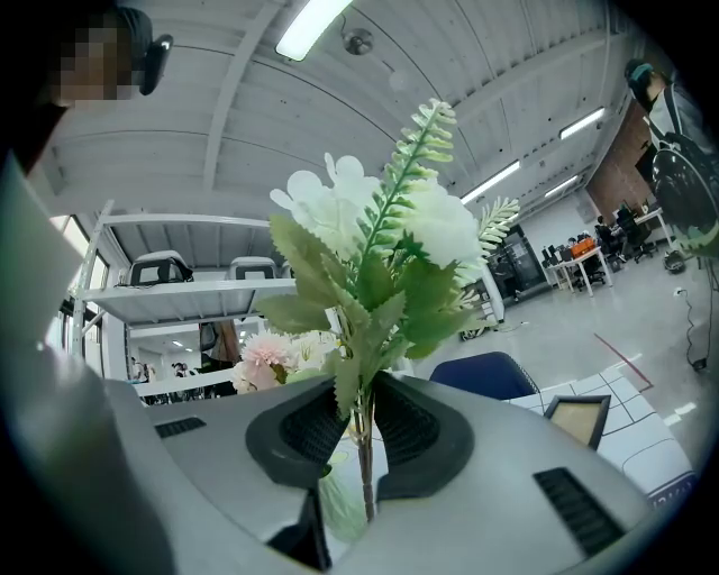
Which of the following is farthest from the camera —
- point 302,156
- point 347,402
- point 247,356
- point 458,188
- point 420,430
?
point 458,188

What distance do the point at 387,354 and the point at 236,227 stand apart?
4.097ft

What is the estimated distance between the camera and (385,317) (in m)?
0.089

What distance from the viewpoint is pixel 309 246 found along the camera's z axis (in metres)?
0.094

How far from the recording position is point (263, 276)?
998 millimetres

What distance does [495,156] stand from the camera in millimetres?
1951

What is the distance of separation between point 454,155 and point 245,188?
2824 mm

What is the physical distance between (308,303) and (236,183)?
2.284m

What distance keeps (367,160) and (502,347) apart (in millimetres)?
4024

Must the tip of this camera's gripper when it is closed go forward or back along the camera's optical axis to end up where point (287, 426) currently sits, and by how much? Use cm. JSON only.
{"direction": "back", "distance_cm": 5.5}

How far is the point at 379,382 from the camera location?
0.300 feet

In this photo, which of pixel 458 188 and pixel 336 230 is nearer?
pixel 336 230

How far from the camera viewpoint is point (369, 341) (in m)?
0.091

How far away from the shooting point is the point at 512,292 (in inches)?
158.83

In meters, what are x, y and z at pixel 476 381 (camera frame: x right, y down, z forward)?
(0.368, 0.299, 0.446)

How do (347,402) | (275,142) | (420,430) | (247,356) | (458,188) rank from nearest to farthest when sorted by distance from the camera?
(420,430)
(347,402)
(247,356)
(275,142)
(458,188)

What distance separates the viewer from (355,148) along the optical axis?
161.9 cm

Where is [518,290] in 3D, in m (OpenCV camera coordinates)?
(4.543, 0.045, 3.921)

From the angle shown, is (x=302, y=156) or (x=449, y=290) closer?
(x=449, y=290)

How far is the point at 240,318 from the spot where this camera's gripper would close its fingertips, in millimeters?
1497

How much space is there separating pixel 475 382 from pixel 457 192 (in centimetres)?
353.6

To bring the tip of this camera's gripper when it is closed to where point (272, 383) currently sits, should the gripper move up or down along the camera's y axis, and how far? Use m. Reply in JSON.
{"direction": "down", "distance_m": 0.053}

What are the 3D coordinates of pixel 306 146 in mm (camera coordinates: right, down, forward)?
(-597, -1496, 1420)

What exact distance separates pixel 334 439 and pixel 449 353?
4.032 meters

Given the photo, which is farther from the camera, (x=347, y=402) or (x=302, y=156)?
(x=302, y=156)

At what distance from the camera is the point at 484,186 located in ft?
7.154

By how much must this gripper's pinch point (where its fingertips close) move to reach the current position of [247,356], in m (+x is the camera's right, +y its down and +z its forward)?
(-0.127, 0.026, 0.061)
